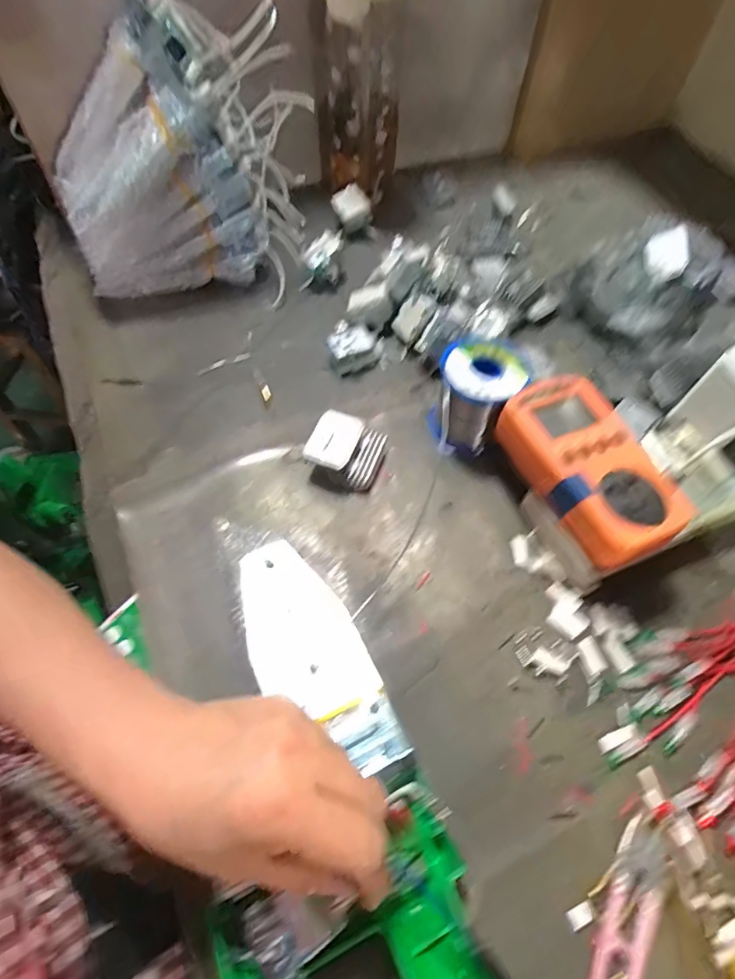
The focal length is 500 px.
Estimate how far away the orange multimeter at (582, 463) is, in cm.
33.3
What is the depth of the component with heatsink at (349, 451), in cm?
38.2
